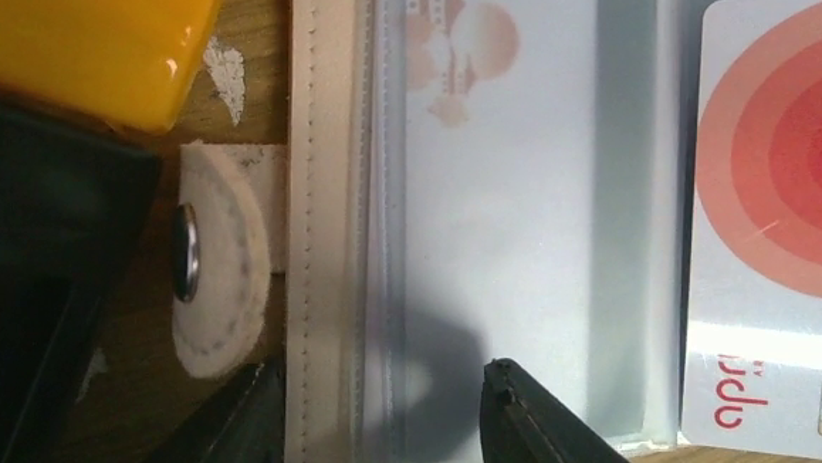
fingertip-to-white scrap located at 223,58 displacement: Left: 2.6 centimeters, up: 5.3 centimeters and forward: 2.1 centimeters
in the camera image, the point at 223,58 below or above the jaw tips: Above
